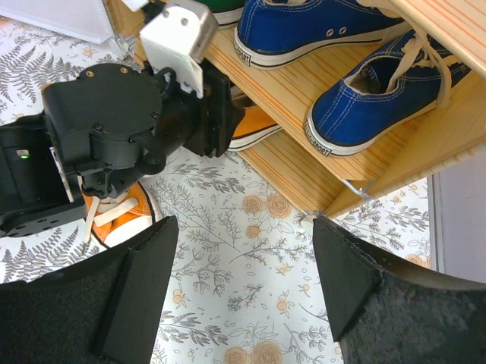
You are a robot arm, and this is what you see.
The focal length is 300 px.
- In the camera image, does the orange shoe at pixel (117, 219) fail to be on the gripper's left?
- no
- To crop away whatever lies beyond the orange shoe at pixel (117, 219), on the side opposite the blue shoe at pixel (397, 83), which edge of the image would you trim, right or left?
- left
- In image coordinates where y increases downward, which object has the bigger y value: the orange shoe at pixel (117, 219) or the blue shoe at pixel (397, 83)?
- the orange shoe
